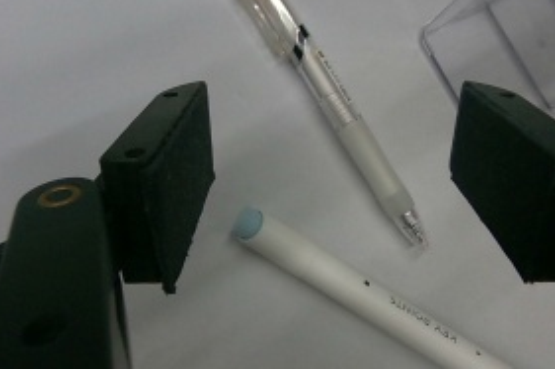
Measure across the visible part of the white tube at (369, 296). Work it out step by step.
Physical size: about 1.3 cm
Opposite edges: (358, 315), (377, 285)
Size in the image = sqrt((377 - 358)^2 + (315 - 285)^2) = 36 px
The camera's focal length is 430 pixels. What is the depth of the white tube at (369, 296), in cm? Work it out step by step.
Depth = focal length * physical size / size in the image = 430 * 1.3 / 36 = 15.5 cm
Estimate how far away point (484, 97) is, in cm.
9.8
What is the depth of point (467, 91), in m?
0.104
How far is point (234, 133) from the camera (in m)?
0.161
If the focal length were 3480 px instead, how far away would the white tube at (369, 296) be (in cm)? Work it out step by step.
Depth = focal length * physical size / size in the image = 3480 * 1.3 / 36 = 125.7 cm
